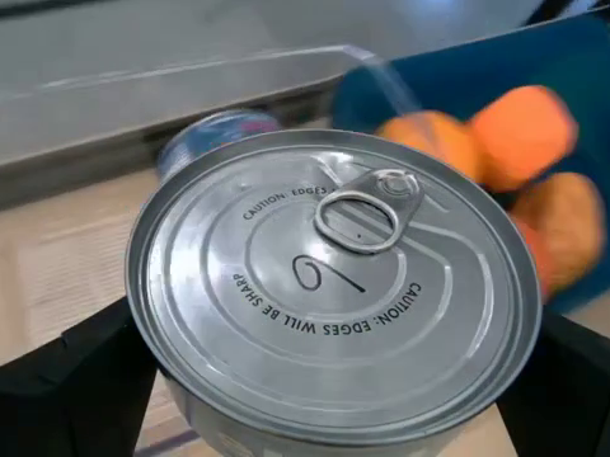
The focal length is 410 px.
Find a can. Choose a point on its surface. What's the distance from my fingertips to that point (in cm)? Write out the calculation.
Where the fingertips would meet: at (303, 303), depth ≈ 11.0 cm
Can: at (336, 286), depth ≈ 7.9 cm
Forward = object depth − fingertip depth = 7.9 − 11.0 = -3.1 cm
Right of the fingertips ≈ 0.3 cm
Down from the fingertips ≈ -0.9 cm
Straight-line distance = √(forward² + right² + down²) = √((-3.1)² + 0.3² + (-0.9)²) = 3.2 cm
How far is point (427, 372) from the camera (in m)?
0.069
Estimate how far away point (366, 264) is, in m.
0.081
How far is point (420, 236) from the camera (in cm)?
8.6
